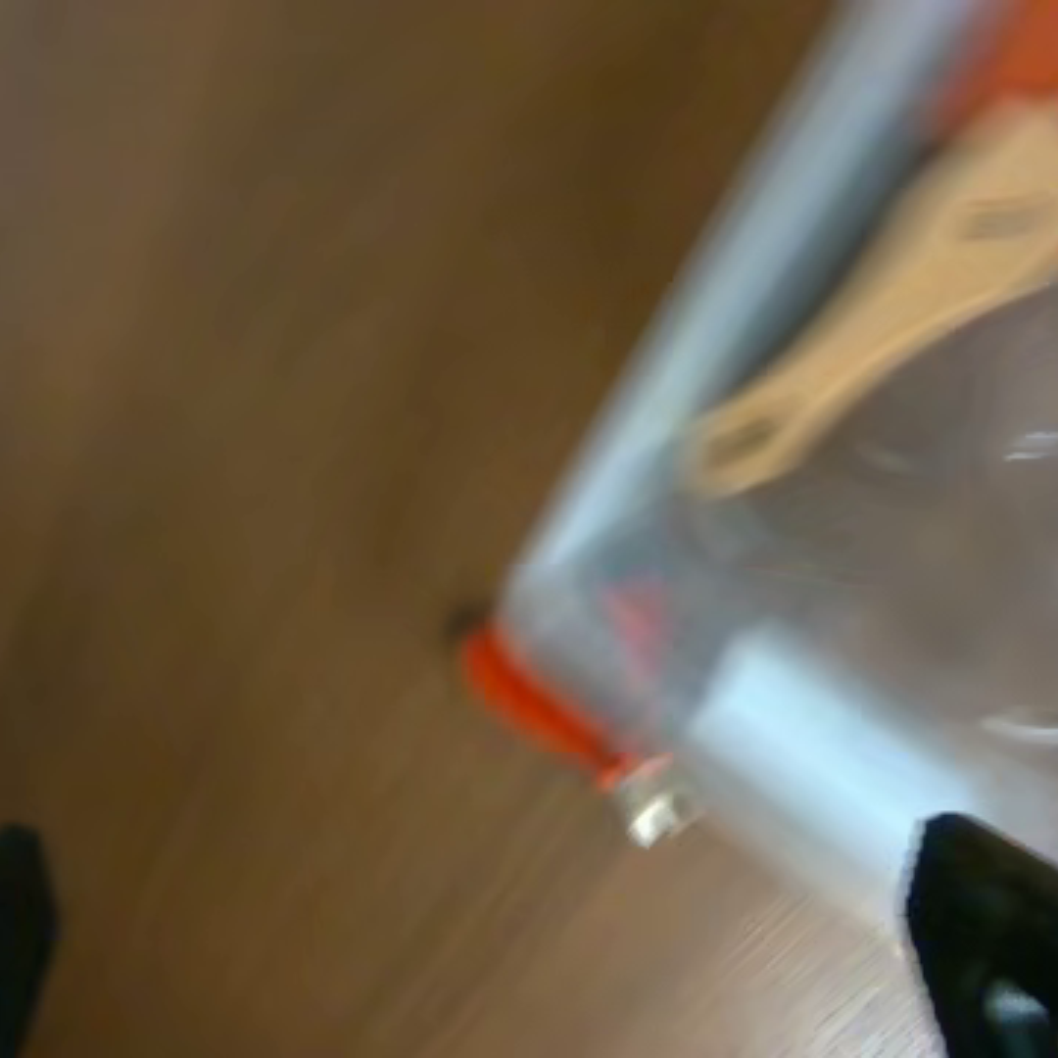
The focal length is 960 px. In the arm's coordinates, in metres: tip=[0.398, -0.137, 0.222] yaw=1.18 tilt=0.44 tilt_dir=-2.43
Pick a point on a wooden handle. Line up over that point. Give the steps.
Wooden handle: pixel (1035, 186)
Spot straight below the gripper: (761, 478)
Gap right in the picture ~ 0.059 m
Gap up in the picture ~ 0.080 m
Picture right, in the arm's axes = (cos(yaw), sin(yaw)) = (cos(1.18), sin(1.18)) = (0.381, 0.925)
Picture up, in the arm's axes = (-sin(yaw), cos(yaw)) = (-0.925, 0.381)
Move = gap right * picture right + gap up * picture up = 0.059 * (0.381, 0.925) + 0.080 * (-0.925, 0.381) = (-0.052, 0.085) m
New position = tip + move = (0.398, -0.137) + (-0.052, 0.085) = (0.346, -0.052) m
Length of the move = sqrt((-0.052)**2 + 0.085**2) = 0.100 m
Lined up before moving (within 0.02 m)? 0.100 >= 0.02, so no
